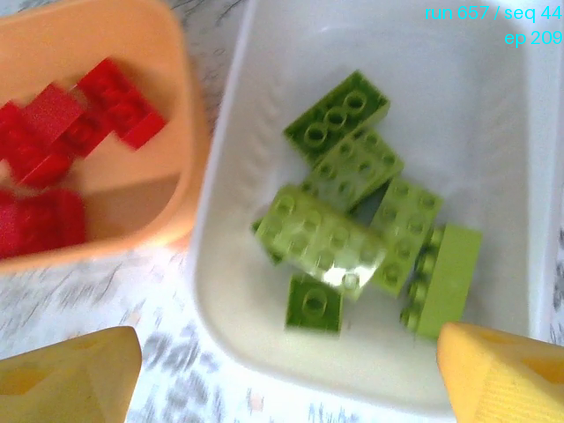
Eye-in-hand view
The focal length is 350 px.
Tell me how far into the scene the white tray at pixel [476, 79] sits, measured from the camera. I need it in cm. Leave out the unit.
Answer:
22.6
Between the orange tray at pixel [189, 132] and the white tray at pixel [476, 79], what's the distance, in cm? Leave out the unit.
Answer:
18.9
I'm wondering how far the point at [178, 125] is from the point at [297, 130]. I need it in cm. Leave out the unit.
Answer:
9.4
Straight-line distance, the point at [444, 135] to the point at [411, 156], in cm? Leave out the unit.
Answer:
2.6
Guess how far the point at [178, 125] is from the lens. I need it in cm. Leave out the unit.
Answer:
25.4
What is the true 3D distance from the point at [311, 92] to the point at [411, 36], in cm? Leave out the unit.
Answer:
7.9
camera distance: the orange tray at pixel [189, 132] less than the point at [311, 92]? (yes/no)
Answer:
yes
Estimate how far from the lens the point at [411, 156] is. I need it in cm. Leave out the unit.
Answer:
22.6
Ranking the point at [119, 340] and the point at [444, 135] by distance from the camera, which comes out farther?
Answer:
point at [444, 135]
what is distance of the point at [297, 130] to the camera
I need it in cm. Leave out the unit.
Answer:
22.0
